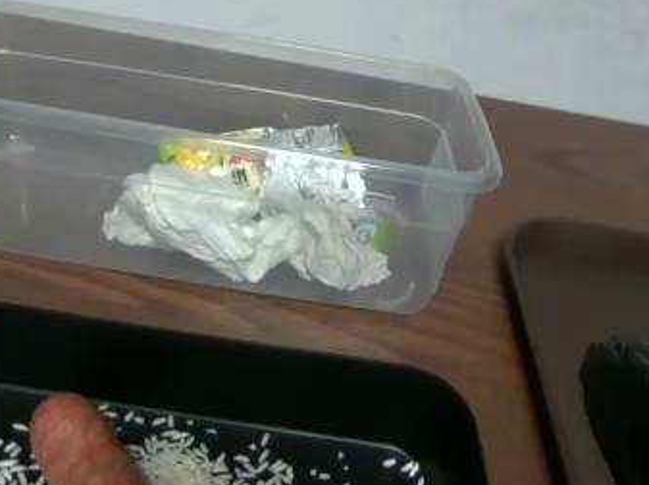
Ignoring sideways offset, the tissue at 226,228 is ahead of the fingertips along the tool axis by 194 millimetres.
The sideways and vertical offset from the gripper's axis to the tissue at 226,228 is 29 millimetres left and 100 millimetres down.
